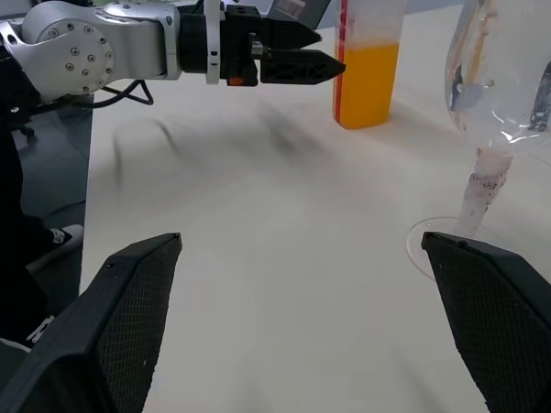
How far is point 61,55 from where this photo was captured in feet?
0.887

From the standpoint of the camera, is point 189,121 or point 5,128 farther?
point 189,121

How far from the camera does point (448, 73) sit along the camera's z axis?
0.566 ft

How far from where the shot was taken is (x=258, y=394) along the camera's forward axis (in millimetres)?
186

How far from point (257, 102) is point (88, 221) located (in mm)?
262

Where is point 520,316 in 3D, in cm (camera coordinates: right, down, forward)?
(4.5, 2.0, 6.6)

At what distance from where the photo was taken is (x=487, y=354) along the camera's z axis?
76 millimetres

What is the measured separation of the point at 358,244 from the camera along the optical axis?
0.267 meters

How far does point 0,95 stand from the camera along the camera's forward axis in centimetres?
26.8

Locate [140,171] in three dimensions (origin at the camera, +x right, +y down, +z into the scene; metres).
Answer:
(-0.137, -0.035, 0.362)

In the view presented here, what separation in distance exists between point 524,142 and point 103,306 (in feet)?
0.600

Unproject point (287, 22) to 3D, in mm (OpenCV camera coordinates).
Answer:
(11, -163, 319)

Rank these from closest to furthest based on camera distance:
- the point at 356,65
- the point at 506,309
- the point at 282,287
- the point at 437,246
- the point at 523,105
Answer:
the point at 506,309
the point at 437,246
the point at 523,105
the point at 282,287
the point at 356,65

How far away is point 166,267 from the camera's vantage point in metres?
0.089

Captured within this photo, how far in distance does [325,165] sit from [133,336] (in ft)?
0.994

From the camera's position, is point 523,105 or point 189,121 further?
point 189,121

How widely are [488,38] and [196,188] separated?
250mm

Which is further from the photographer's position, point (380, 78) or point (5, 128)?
point (380, 78)

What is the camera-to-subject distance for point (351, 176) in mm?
336

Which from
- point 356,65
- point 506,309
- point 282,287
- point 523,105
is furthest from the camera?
point 356,65

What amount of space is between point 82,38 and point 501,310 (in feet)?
1.033

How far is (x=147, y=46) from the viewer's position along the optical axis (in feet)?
0.967

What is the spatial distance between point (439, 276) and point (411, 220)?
197 mm
